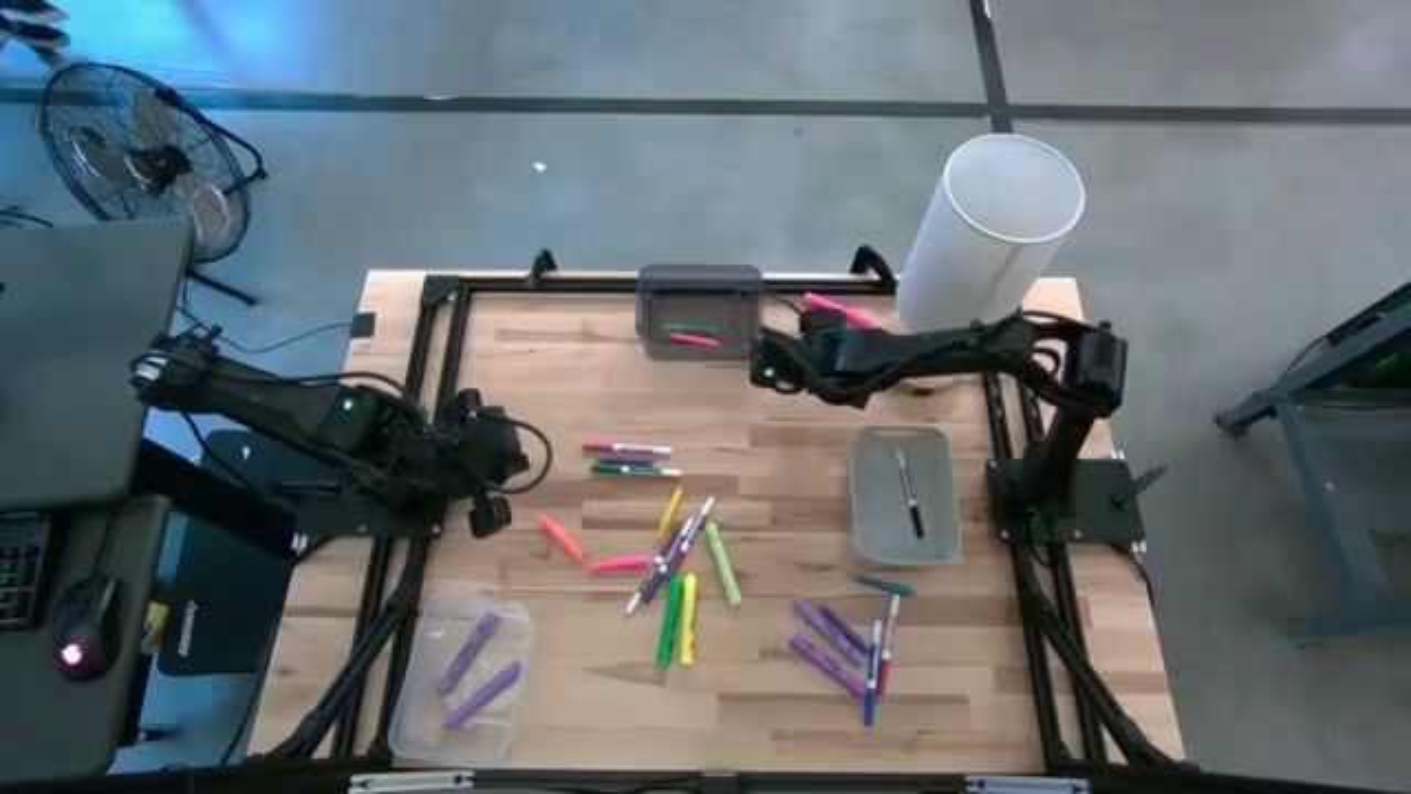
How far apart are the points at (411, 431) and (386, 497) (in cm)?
23.2
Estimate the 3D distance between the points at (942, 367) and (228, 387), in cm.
73.9
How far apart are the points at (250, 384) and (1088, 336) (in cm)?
84.7
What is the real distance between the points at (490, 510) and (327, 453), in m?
0.185
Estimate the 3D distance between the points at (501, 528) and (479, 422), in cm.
12.3
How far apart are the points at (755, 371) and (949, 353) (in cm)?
30.8
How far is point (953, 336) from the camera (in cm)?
75.4
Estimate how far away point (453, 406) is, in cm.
85.9
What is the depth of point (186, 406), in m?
0.770
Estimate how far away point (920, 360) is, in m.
0.766
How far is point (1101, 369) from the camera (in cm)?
68.6
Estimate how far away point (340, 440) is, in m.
0.679
